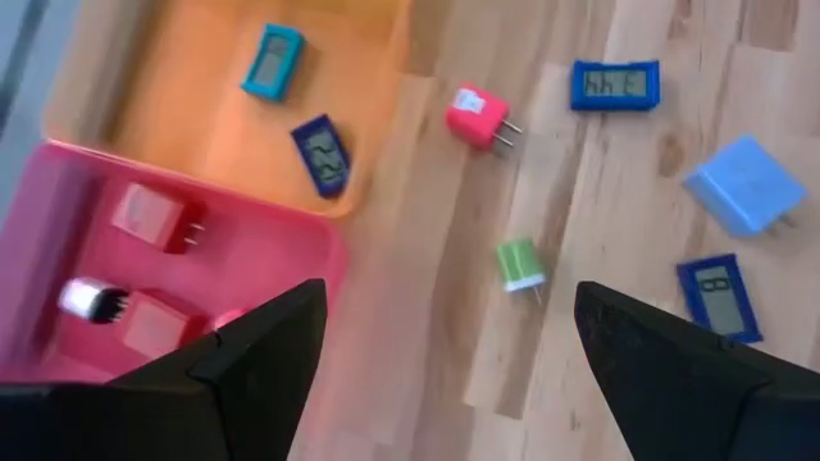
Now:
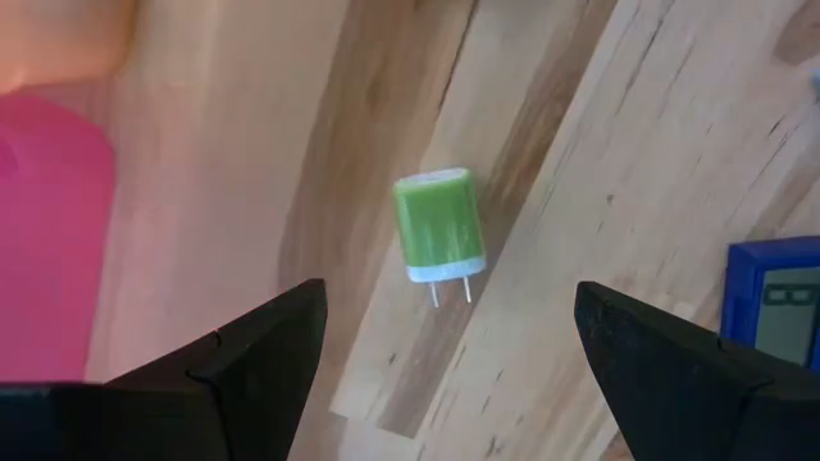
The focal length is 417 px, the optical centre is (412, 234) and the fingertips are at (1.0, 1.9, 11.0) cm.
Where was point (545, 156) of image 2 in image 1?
[564, 231]
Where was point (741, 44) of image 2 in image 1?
[642, 171]
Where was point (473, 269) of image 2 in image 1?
[540, 278]
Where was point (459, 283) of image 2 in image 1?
[532, 293]
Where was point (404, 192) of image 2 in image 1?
[500, 245]
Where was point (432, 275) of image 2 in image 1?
[520, 283]
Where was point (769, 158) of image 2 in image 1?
[676, 220]
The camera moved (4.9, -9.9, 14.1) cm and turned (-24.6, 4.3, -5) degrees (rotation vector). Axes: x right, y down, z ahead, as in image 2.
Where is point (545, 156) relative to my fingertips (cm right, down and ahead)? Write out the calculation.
Same point in image 1: (564, 231)
Lens distortion: small
With the camera's turn undone = (564, 231) rotated by (24.6, -4.3, 5) degrees = (549, 56)
Shift in y = 56 - 156 = -100 px
Pixels from centre = 56 - 234 = -178 px
Depth = (focal length * move down - pixels from centre * move ahead) / shift = (417 * (-9.9) - (-178) * 14.1) / (-100) = (-4128.3 - (-2509.8)) / (-100) = -1618.5 / (-100) = 16.2 cm
Right of the camera = (x - centre x) * depth / focal length = (545 - 412) * 16.2 / 417 = 5.2 cm
Down from the camera = (y - centre y) * depth / focal length = (156 - 234) * 16.2 / 417 = -3.0 cm
From the fingertips = (right, down, depth) - fingertips = (5.2, -3.0, 16.2) - (1.0, 1.9, 11.0) = (4.2, -4.9, 5.2) cm
Would the fingertips close on that exact spot? no
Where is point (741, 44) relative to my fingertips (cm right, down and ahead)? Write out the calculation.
Same point in image 1: (642, 171)
Lens distortion: small
With the camera's turn undone = (642, 171) rotated by (24.6, -4.3, 5) degrees = (649, -7)
Shift in x = 649 - 741 = -92 px
Pixels from centre = 649 - 412 = 237 px
Depth = (focal length * move right - pixels from centre * move ahead) / shift = (417 * 4.9 - 237 * 14.1) / (-92) = (2043.3 - 3341.7) / (-92) = -1298.4 / (-92) = 14.1 cm
Right of the camera ≈ 11.3 cm
Down from the camera ≈ -6.5 cm
From the fingertips = (right, down, depth) - fingertips = (11.3, -6.5, 14.1) - (1.0, 1.9, 11.0) = (10.3, -8.4, 3.1) cm
Would the fingertips close on that exact spot? no
